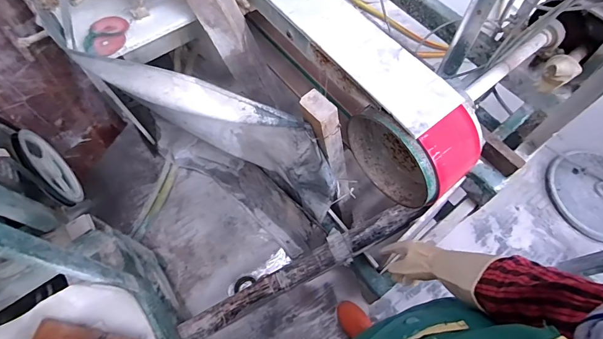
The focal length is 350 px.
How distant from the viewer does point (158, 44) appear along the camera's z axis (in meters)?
1.01

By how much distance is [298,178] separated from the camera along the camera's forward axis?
976 mm

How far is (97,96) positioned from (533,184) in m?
1.74

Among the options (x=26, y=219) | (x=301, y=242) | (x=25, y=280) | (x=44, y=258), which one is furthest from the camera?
(x=301, y=242)

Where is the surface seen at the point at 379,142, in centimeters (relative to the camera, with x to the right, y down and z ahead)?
(21.0, -7.5, 91.5)

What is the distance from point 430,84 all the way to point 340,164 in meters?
0.30

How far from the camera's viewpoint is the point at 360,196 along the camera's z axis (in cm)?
137.5

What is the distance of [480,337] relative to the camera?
0.964ft

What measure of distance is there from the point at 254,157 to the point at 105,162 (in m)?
0.69

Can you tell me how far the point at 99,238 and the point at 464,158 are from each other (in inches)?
35.38

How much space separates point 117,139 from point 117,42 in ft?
2.31

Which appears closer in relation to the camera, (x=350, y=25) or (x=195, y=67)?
(x=350, y=25)

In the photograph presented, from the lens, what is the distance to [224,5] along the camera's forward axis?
82.3 cm

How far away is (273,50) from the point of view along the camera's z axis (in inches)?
44.07

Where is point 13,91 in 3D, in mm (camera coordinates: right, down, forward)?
(-805, -223, 1017)

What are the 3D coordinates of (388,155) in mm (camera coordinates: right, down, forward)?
(235, -40, 917)

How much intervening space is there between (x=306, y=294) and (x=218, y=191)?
0.51 m

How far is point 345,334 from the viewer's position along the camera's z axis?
1.16 m

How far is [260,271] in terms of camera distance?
4.104ft

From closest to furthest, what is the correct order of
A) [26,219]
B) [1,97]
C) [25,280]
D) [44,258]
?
[44,258]
[26,219]
[25,280]
[1,97]

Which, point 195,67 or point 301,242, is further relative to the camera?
point 195,67

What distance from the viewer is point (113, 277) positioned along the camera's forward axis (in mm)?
786

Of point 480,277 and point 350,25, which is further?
point 350,25
